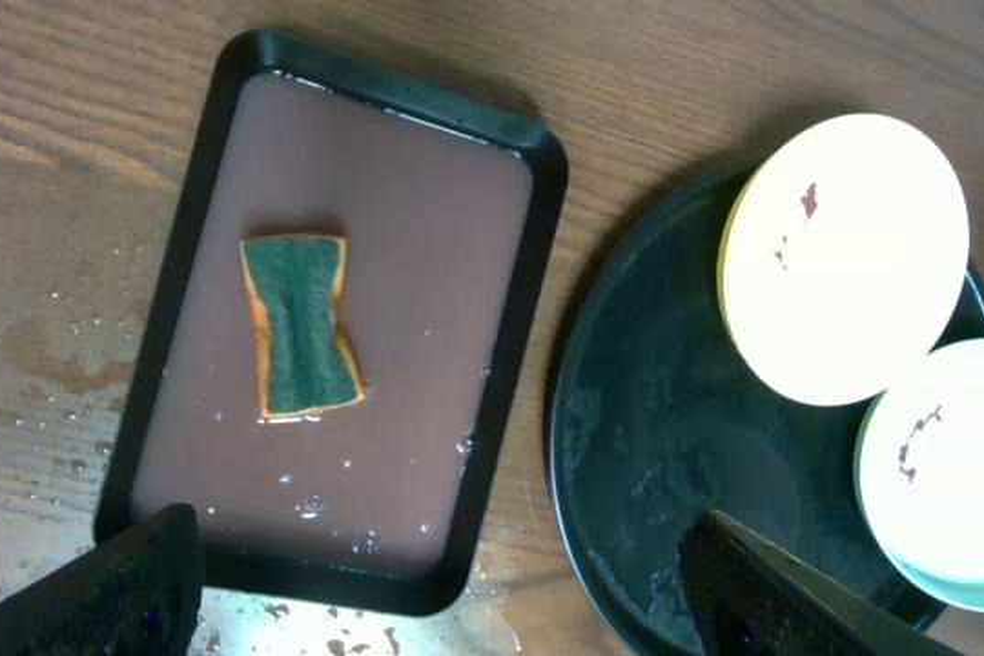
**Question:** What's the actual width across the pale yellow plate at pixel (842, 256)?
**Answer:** Roughly 18.8 cm

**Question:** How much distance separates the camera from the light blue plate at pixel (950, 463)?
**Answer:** Roughly 42.1 cm

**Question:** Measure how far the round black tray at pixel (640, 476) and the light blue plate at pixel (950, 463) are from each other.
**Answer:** Roughly 24.2 cm

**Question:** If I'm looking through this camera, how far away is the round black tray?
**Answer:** Roughly 37.7 cm

